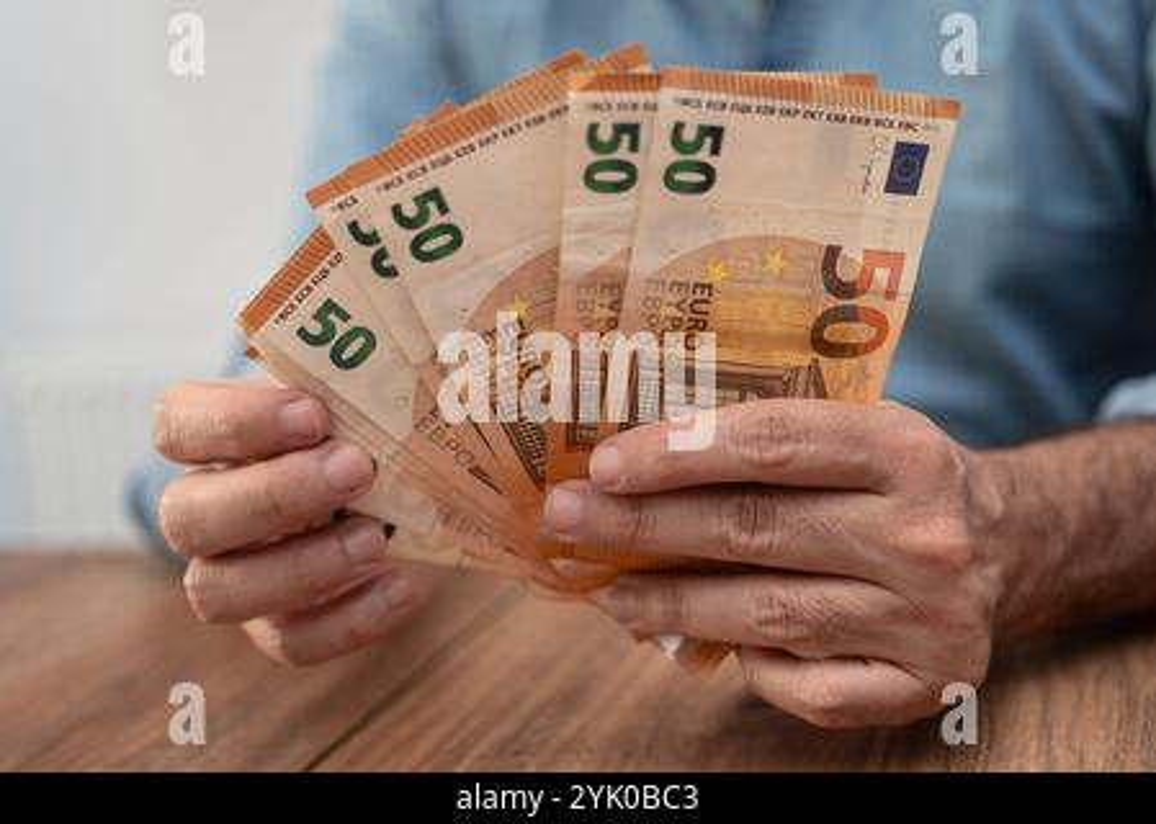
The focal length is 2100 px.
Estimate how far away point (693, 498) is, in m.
0.507
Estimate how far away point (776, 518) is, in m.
0.503
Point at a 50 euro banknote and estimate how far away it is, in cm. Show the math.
Position in the image: (783, 233)
Edges: (675, 655), (825, 83)
Span in pixels = √((825 - 675)² + (655 - 83)²) = 591 px
True span ≈ 14.0 cm
Distance = focal length · true span / span in pixels = 2100 · 14.0 / 591 = 49.7 cm
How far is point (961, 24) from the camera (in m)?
0.708
